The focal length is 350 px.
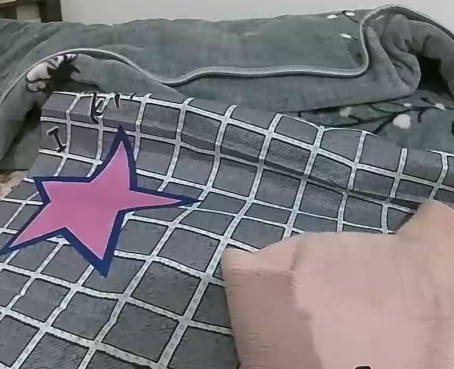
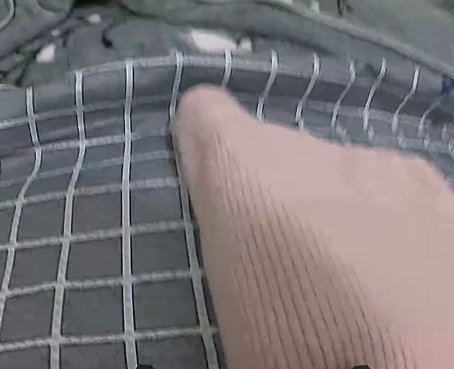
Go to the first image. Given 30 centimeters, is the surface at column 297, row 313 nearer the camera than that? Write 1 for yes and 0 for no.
1
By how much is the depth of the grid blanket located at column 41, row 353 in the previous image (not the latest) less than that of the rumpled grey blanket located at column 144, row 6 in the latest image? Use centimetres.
14.8 centimeters
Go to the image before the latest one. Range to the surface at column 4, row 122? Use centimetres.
38.0 centimeters
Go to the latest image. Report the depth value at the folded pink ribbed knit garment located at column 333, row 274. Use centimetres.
14.6 centimeters
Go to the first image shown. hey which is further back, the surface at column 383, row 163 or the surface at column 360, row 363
the surface at column 383, row 163
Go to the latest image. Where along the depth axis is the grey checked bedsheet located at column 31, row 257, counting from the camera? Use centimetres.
20.5 centimeters
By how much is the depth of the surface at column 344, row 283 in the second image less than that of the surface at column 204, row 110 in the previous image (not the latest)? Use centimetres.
18.6 centimeters
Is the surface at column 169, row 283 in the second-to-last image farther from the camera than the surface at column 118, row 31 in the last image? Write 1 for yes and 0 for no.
0
